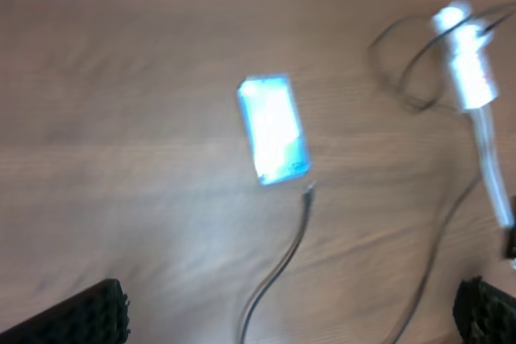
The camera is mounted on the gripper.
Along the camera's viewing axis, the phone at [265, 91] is 499 mm out.
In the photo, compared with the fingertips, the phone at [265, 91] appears higher.
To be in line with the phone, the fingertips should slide 30 mm to the left.
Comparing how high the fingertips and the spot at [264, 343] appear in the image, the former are higher.
